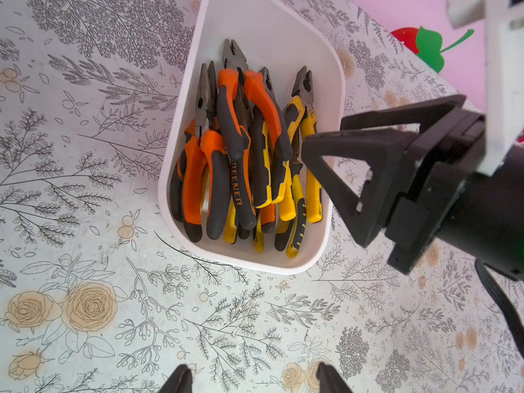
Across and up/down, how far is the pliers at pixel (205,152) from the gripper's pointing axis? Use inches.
left by 1.9, up by 1.9

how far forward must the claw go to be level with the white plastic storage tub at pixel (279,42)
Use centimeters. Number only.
25.6

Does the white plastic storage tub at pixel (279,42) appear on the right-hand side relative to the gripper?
Yes

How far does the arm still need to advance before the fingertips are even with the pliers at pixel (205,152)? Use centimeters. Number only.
15.5

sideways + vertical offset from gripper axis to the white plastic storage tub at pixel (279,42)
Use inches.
right by 0.7, up by 5.3

